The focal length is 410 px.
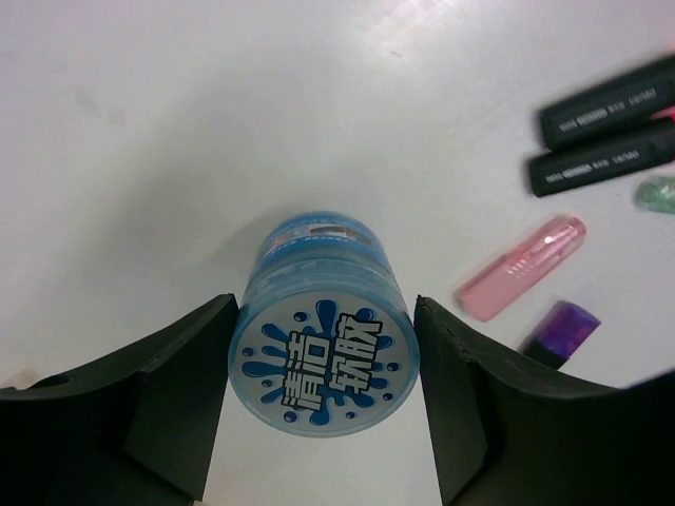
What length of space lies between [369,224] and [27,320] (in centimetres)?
23.0

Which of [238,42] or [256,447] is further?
[256,447]

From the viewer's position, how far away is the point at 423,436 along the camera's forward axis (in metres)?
0.318

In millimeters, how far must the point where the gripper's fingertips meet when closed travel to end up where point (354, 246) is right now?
25

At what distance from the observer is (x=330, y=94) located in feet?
0.711

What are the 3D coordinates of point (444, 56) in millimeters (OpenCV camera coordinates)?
(53, -101, 211)

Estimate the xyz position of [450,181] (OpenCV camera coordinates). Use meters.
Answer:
(0.063, -0.041, 0.238)

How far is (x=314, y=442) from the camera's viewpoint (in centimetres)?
31.7

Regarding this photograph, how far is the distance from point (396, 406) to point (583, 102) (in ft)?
0.601

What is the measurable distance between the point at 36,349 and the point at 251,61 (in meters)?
0.236

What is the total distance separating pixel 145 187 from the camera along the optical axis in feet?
0.765

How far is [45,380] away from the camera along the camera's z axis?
0.254 ft

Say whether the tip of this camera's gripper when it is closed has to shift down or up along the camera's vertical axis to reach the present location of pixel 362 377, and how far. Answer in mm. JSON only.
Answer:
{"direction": "down", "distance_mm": 23}

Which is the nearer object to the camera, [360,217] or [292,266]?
[292,266]

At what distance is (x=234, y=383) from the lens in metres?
0.136

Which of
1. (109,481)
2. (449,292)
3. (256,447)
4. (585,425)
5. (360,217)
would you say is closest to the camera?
(585,425)

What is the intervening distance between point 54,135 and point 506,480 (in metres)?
0.258

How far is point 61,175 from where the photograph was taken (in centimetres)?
22.9

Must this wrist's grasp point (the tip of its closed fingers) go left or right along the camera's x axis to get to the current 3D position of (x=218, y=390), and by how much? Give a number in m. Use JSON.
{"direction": "left", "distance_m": 0.031}

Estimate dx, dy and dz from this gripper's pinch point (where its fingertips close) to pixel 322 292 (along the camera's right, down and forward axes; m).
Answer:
(0.001, -0.007, -0.025)

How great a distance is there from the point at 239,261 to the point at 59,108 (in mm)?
125

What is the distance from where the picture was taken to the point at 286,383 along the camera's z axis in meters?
0.137

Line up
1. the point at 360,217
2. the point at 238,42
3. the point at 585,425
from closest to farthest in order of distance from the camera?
1. the point at 585,425
2. the point at 238,42
3. the point at 360,217

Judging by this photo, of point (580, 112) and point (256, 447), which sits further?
point (256, 447)

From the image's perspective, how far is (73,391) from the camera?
65 millimetres

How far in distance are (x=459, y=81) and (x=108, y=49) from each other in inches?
7.06

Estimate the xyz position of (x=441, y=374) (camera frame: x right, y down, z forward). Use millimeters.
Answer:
(26, 31, 107)
